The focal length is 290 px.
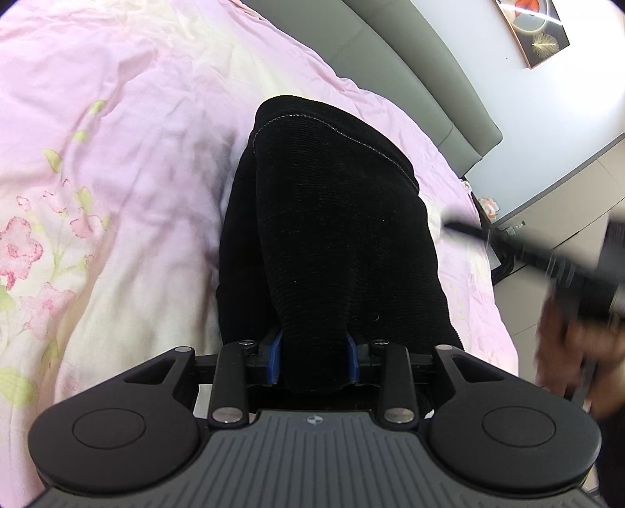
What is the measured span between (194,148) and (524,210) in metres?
2.337

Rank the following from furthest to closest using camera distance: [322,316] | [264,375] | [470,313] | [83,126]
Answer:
1. [470,313]
2. [83,126]
3. [322,316]
4. [264,375]

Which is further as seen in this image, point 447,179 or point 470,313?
point 447,179

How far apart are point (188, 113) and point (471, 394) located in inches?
11.95

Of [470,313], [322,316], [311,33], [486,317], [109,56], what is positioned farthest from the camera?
[311,33]

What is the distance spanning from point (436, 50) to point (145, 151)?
1.269 meters

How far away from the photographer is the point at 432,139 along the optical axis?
45.75 inches

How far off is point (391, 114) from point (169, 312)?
898 millimetres

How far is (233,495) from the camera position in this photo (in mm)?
37

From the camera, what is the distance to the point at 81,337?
104 millimetres

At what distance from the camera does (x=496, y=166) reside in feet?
5.007

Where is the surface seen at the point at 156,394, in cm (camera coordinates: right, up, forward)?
(-4.1, -3.5, 6.1)

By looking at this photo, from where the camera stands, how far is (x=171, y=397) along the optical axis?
61 millimetres

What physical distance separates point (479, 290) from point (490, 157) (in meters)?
1.176

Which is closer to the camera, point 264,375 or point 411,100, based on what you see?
point 264,375

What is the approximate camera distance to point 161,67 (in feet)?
0.773

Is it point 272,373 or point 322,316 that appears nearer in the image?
point 272,373

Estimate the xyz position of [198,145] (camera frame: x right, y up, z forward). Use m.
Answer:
(-0.106, 0.104, 0.235)

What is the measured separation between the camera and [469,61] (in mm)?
1022

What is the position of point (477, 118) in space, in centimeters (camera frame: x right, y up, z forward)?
(82.3, 70.5, 115.1)

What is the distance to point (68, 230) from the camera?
0.119 m

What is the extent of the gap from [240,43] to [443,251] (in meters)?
0.594

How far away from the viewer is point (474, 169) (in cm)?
154.7
